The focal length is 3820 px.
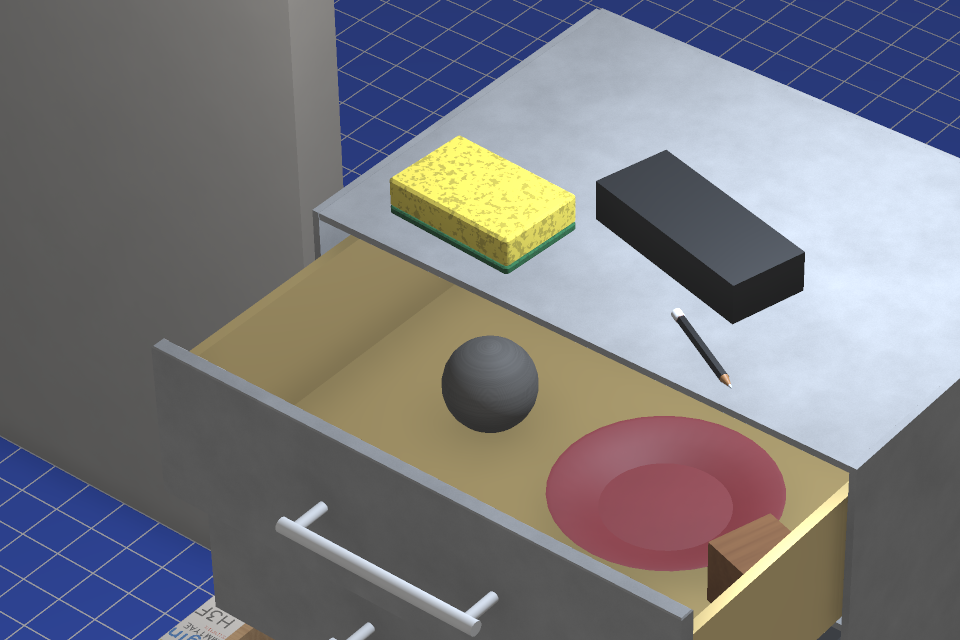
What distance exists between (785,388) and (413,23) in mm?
2881

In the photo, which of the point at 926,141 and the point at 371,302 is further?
the point at 926,141

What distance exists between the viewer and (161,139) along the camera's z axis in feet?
13.354

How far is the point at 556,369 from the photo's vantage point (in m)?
2.679

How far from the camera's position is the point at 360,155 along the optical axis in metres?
5.031

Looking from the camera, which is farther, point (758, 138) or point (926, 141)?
point (926, 141)

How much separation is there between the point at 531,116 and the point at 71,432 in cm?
187.0

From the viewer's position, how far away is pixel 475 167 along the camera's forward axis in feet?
8.523

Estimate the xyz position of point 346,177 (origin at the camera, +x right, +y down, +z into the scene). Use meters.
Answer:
(-0.175, -0.186, 4.992)

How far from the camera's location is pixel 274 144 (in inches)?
155.42

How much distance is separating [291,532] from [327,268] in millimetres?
244

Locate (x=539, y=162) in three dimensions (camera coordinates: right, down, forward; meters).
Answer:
(0.041, -0.109, 2.652)

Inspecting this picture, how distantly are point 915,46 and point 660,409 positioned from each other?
264.7 centimetres

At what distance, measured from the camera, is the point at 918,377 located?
2.455 metres

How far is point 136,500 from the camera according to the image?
4455 millimetres

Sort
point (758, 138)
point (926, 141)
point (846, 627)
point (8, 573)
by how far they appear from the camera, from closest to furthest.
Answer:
point (846, 627), point (758, 138), point (8, 573), point (926, 141)

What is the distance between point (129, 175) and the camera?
4141 mm
